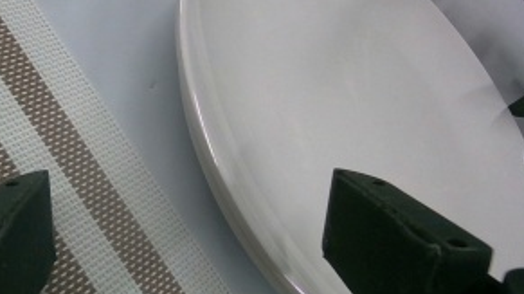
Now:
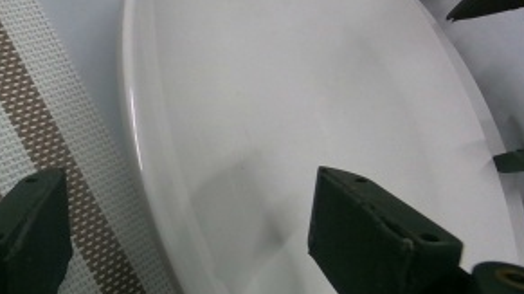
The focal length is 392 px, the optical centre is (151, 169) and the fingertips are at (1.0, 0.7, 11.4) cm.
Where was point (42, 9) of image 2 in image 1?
[41, 10]
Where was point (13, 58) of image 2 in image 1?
[21, 58]
